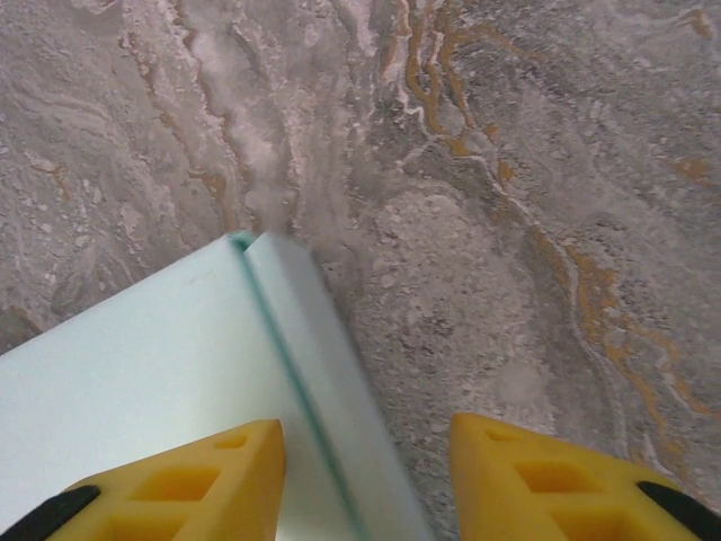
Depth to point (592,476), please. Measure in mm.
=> ~66 millimetres
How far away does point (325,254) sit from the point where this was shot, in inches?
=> ~5.4 inches
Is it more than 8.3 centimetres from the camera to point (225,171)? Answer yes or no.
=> yes
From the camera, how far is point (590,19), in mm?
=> ~123 millimetres
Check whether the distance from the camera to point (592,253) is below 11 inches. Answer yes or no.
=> yes
